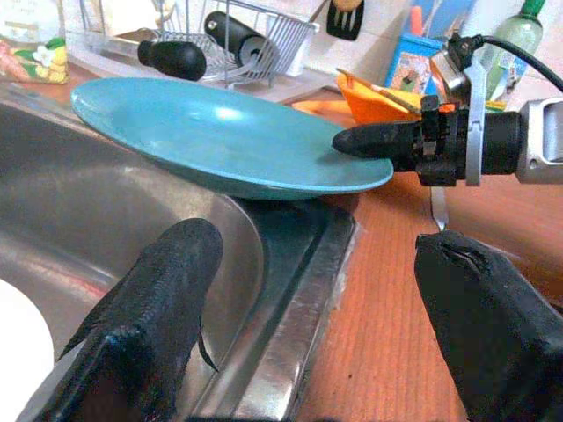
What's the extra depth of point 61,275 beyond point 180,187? approx. 67 mm
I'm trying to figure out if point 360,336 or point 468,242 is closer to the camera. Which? point 468,242
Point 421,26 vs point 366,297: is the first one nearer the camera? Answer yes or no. no
